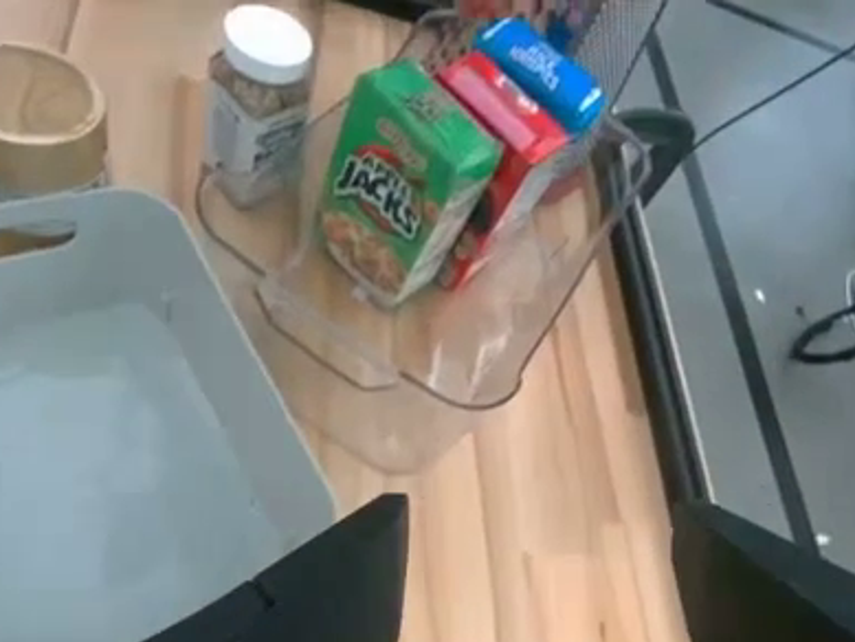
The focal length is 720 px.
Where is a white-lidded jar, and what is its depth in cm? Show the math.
Pixel: (258, 69)
Endpoints: (210, 101), (306, 111)
Span in the image = √((306 − 210)² + (111 − 101)²) = 97 px
True span ≈ 5.2 cm
Distance from the camera = focal length × true span / span in the image = 720 × 5.2 / 97 = 38.6 cm
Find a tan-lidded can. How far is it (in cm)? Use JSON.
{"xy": [23, 100], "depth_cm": 29.4}
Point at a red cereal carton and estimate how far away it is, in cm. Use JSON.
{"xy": [530, 135], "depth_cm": 37.7}
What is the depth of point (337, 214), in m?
0.422
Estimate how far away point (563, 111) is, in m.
0.402
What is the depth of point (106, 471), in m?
0.338
